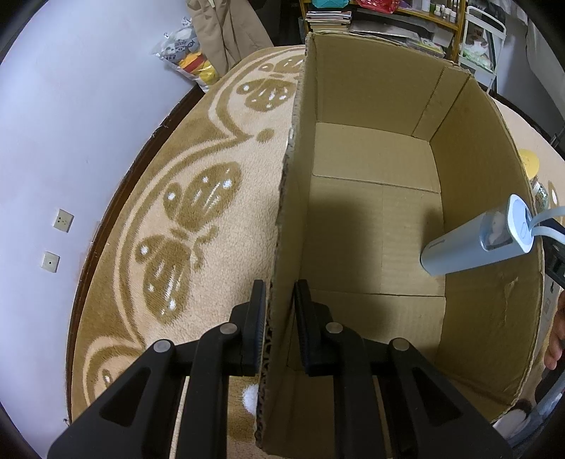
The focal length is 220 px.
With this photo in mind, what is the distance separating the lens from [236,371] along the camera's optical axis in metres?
0.064

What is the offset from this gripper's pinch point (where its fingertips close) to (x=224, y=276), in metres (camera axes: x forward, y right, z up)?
(0.065, -0.050, -0.008)

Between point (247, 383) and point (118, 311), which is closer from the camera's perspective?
point (247, 383)

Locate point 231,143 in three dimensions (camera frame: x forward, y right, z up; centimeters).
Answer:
(25.5, -6.1, 11.0)

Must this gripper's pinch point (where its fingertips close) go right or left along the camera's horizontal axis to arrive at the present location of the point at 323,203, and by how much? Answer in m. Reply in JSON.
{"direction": "right", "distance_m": 0.038}

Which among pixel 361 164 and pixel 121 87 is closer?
pixel 361 164

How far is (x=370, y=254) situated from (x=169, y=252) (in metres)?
0.206

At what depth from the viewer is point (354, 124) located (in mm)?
200

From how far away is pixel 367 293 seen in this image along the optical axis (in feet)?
0.515

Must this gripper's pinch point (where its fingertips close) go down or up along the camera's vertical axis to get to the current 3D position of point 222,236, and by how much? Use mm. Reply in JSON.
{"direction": "up", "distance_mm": 29}

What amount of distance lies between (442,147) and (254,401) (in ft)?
0.982

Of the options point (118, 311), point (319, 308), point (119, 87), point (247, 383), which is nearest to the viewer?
point (319, 308)

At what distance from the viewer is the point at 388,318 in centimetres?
14.7

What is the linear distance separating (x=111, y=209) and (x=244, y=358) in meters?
1.094

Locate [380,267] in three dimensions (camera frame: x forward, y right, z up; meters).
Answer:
(0.161, 0.082, -0.030)

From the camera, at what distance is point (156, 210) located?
24.9cm

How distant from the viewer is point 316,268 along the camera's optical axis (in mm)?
169

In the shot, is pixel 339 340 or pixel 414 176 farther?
pixel 414 176

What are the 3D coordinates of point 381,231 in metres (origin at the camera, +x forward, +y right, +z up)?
(0.170, 0.085, -0.001)

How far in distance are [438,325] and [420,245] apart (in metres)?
0.072

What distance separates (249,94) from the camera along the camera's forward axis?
0.290 metres

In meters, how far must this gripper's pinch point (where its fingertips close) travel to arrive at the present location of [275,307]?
0.048

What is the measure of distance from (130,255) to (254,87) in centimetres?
31.3

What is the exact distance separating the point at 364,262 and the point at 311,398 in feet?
0.391

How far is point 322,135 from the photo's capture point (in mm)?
205

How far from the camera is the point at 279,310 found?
88 mm

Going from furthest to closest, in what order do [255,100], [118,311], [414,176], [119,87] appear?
1. [119,87]
2. [255,100]
3. [118,311]
4. [414,176]
